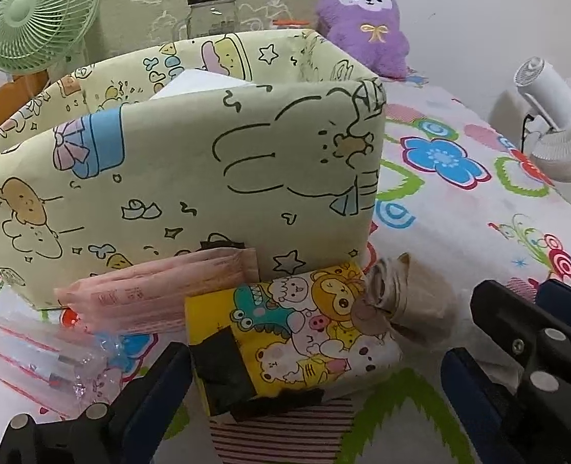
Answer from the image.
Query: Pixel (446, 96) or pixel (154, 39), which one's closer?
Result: pixel (446, 96)
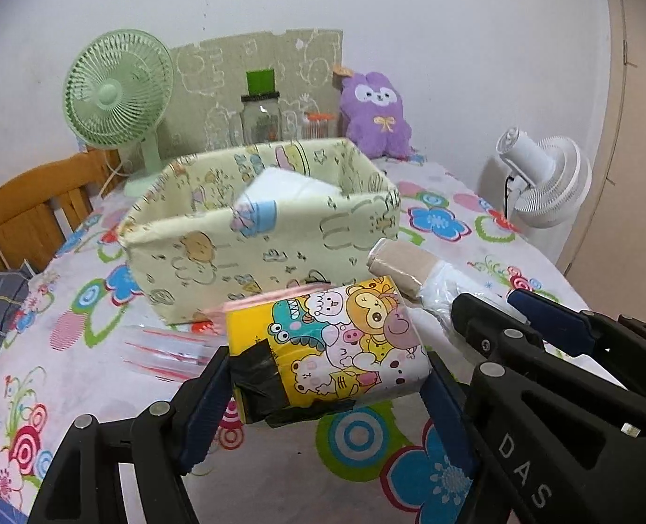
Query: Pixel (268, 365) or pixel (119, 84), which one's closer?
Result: pixel (268, 365)
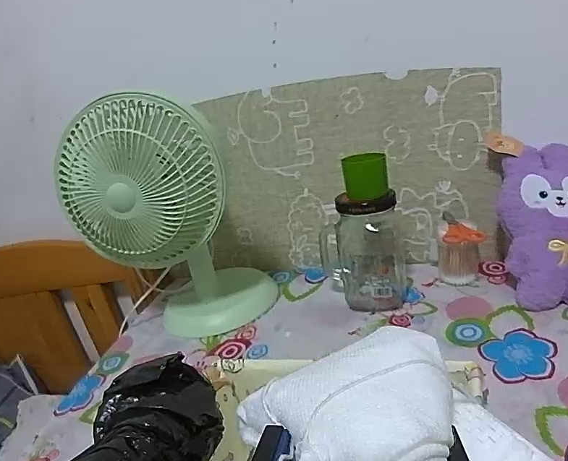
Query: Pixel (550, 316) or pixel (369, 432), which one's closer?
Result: pixel (369, 432)
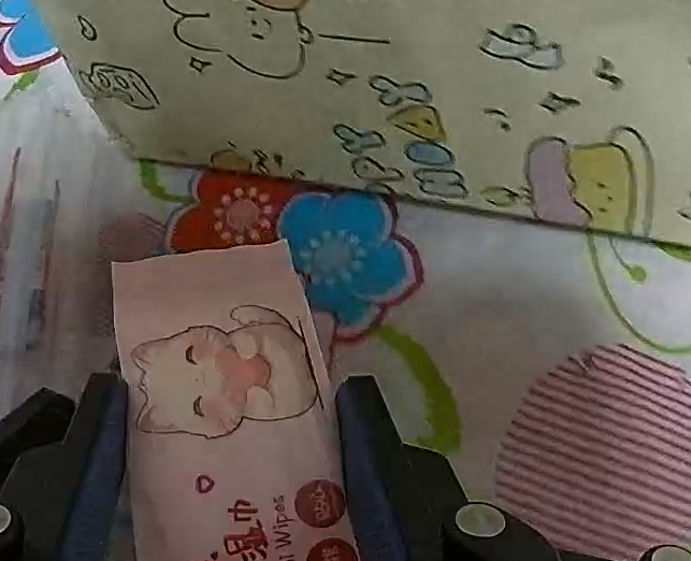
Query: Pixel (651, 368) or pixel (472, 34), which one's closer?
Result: pixel (472, 34)
